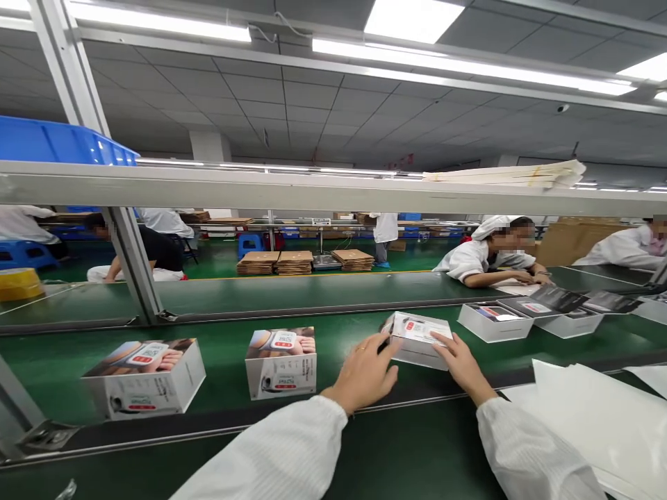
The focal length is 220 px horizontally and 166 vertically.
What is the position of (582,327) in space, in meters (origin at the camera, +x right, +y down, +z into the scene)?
(0.748, 0.309, 0.628)

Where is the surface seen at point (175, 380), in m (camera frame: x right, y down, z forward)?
(-0.260, 0.286, 0.366)

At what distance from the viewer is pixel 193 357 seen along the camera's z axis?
1.388 feet

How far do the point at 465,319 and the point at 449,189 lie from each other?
571mm

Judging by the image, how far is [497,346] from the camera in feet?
2.03

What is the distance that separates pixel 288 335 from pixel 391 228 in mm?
3009

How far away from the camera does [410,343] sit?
504 mm

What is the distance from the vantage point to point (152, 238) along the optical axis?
1.79 metres

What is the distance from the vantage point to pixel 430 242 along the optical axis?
294.36 inches

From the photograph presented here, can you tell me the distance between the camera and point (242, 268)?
2.99 m

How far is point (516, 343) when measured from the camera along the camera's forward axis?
2.040ft

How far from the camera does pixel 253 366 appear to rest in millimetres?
381

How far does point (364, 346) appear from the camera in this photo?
0.40m

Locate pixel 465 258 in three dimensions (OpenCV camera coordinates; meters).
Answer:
(0.654, 0.055, 1.058)
